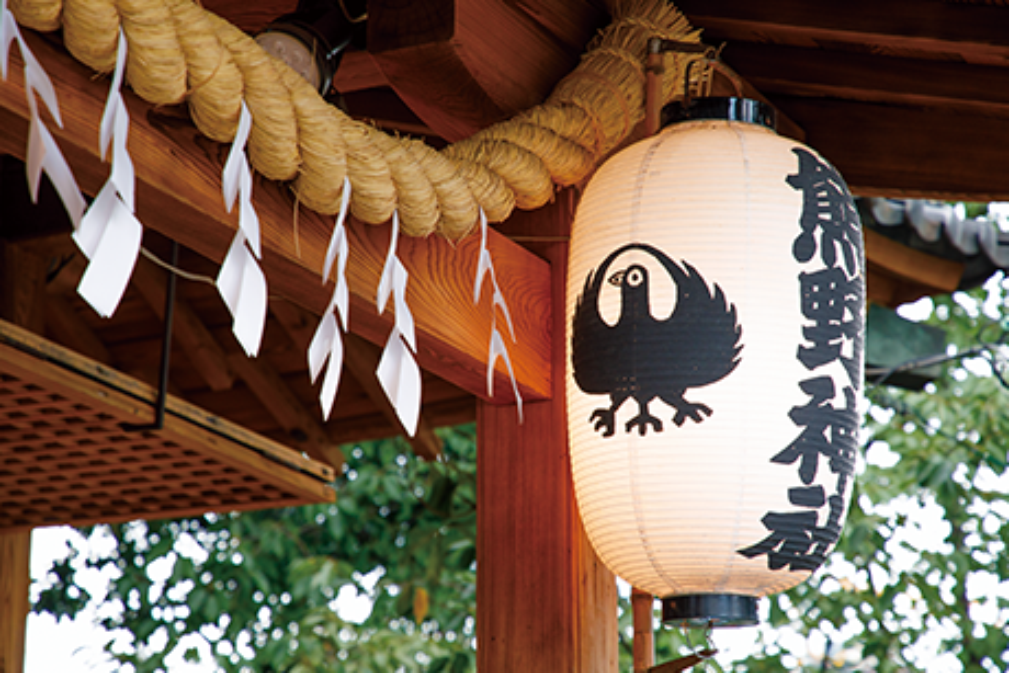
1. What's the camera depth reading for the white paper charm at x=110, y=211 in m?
1.98 metres
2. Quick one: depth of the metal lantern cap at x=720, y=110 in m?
2.72 metres
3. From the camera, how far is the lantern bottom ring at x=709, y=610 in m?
2.60 metres
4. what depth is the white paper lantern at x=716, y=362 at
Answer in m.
2.54 metres
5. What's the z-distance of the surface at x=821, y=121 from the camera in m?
3.43 metres
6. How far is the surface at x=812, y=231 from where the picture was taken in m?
2.59 metres
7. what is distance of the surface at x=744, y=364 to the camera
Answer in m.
2.54 metres
